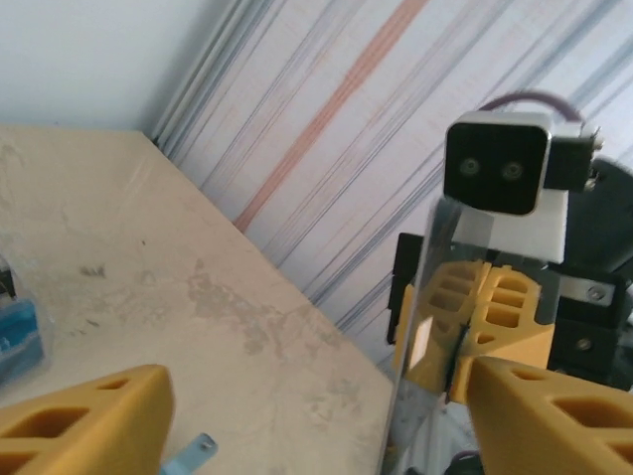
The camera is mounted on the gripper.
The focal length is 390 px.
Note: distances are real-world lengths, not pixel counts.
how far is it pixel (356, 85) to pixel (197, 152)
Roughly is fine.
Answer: 14 in
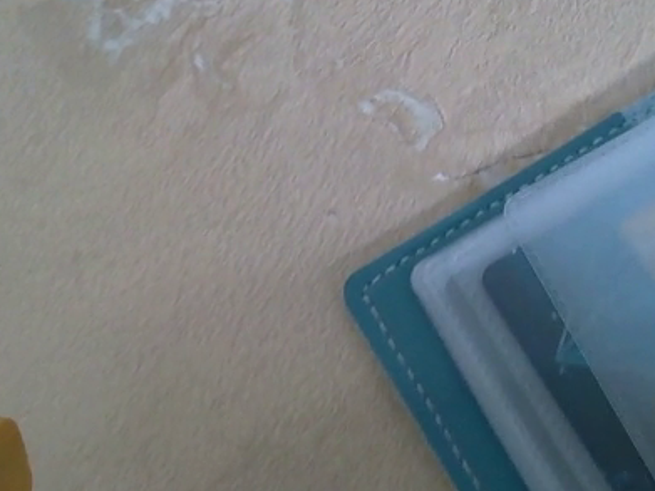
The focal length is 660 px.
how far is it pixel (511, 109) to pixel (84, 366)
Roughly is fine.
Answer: 4 in
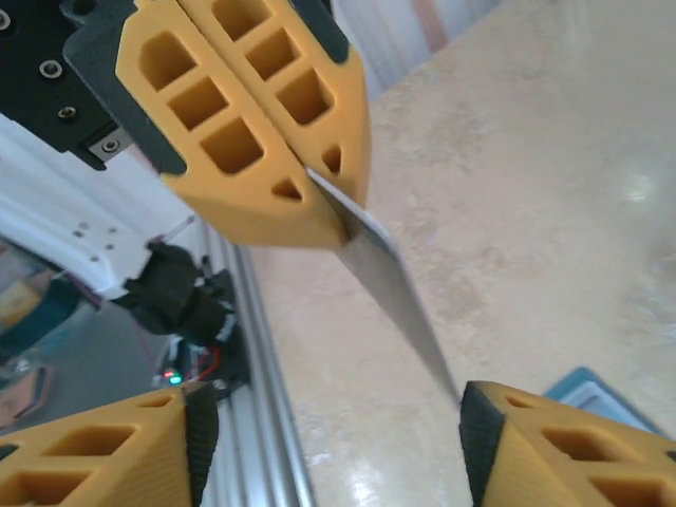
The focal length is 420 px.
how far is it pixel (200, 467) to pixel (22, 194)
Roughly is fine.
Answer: 15 in
